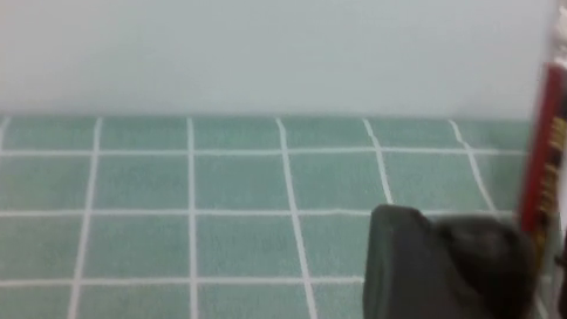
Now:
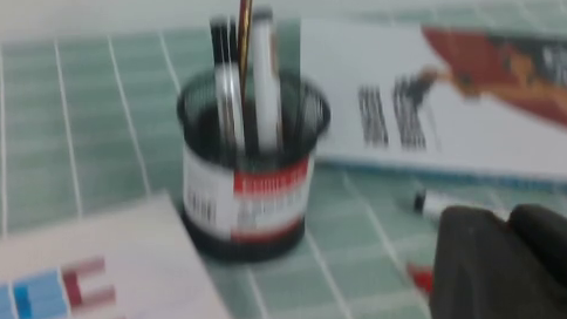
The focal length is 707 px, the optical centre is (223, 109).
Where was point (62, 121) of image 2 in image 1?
[60, 290]
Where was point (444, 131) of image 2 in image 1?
out of view
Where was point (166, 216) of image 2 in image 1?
out of view
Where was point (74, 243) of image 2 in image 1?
out of view
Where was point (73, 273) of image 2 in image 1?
out of view
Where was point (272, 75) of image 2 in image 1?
out of view
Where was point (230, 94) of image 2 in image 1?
out of view
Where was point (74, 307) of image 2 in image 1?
out of view
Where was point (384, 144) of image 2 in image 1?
out of view
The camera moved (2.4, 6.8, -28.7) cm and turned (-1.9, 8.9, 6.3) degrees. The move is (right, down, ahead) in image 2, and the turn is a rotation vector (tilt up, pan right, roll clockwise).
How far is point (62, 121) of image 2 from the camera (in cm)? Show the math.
Match in image 1: (60, 290)
Lens distortion: small
Without the rotation = (60, 290) rotated by (1.9, -8.9, -6.3) degrees = (-38, 297)
Parallax in y = 297 - 121 = 176 px
Pixels from centre = 297 - 109 = 188 px
Depth = (focal length · move down - pixels from centre · move ahead) / parallax = (707 · 6.8 - 188 · (-28.7)) / 176 = (4807.6 - (-5395.6)) / 176 = 10203.2 / 176 = 58.0 cm
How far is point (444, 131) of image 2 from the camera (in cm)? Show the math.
Match in image 1: out of view, so can't triangulate
Depth ≈ 54.5 cm
